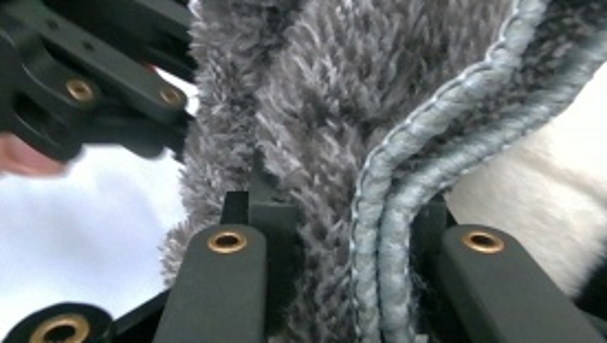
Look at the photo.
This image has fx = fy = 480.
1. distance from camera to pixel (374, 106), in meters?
0.080 m
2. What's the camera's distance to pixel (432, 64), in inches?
3.1 in
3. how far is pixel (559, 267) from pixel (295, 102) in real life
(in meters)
0.155 m
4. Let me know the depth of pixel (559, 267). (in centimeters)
19.0 cm
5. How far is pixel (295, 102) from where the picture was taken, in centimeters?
8.3 cm
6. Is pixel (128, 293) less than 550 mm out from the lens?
Yes
